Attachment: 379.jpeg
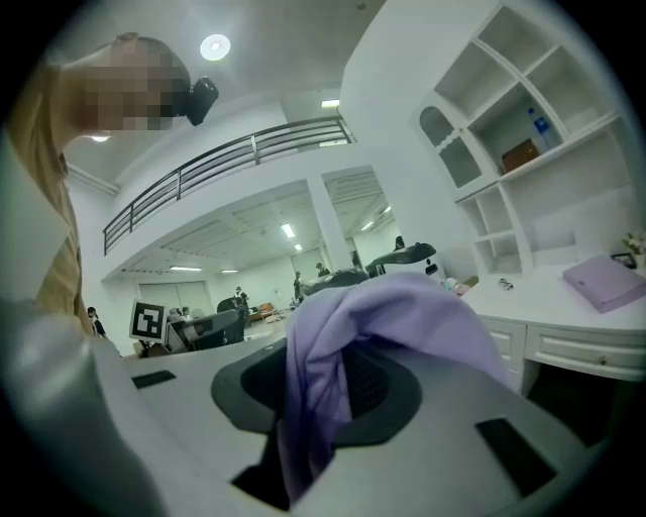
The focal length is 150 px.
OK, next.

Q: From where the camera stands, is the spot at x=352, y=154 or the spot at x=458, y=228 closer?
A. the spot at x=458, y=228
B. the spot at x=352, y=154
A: A
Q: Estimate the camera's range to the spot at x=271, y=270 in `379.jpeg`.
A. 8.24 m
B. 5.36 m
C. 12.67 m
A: B
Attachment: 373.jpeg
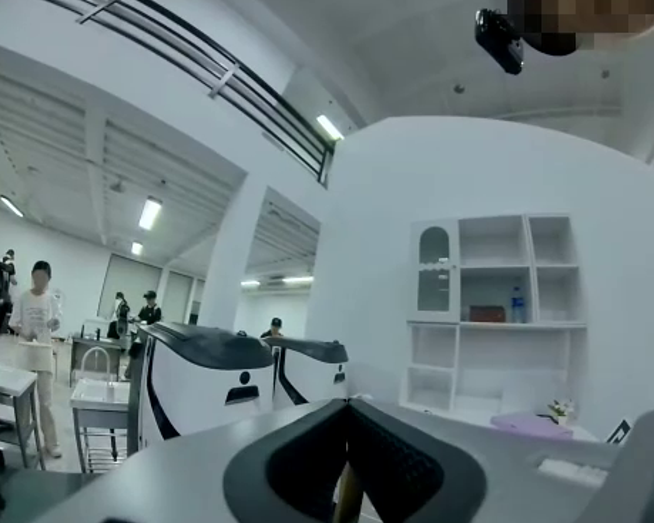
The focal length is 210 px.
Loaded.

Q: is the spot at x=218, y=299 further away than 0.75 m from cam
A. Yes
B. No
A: A
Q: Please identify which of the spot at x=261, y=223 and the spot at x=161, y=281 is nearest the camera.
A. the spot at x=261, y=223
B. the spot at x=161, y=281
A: A
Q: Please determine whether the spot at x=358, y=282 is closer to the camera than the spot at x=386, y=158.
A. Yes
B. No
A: A
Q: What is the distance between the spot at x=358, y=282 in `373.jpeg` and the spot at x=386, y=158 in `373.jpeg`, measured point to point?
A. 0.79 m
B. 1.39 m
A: B
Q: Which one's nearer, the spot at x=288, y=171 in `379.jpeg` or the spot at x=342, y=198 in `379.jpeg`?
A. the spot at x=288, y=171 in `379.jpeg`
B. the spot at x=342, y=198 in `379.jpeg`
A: A
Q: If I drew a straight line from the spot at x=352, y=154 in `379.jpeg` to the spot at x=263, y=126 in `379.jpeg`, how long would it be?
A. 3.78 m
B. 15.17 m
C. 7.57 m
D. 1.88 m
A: D
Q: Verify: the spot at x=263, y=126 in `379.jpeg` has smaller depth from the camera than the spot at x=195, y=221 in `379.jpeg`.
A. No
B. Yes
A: A
